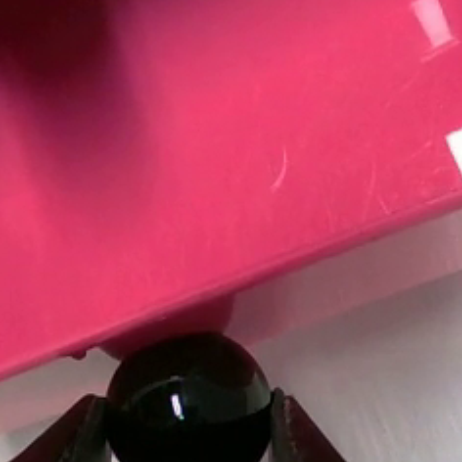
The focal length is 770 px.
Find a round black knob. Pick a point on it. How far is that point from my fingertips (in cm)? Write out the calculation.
Where the fingertips would meet: at (191, 416), depth: about 14.9 cm
Round black knob: at (190, 398), depth: about 12.8 cm
Forward = object depth - fingertip depth = 12.8 - 14.9 = -2.1 cm
Right of the fingertips: about 0.1 cm
Down from the fingertips: about -0.5 cm
Total distance = sqrt(forward^2 + right^2 + down^2) = sqrt((-2.1)^2 + 0.1^2 + (-0.5)^2) = 2.2 cm
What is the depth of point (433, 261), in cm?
13.7
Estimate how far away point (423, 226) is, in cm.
11.4
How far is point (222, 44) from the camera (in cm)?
16.2
